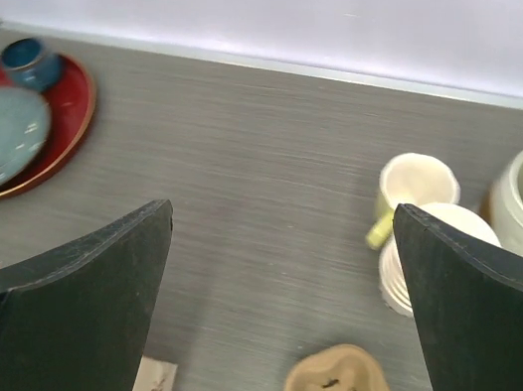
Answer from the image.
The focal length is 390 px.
1. does the tool need to go right to center on the yellow-green mug
A: No
B: Yes
B
2. After going 9.9 cm forward, am I still short of the yellow-green mug?
A: No
B: Yes
B
